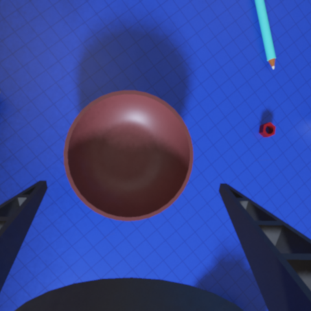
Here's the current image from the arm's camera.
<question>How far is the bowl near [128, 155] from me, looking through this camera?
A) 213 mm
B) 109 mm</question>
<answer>A)</answer>
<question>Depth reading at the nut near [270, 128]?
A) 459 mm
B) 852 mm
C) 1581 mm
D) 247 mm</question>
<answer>D)</answer>
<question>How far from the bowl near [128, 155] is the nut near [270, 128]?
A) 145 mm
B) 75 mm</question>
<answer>A)</answer>
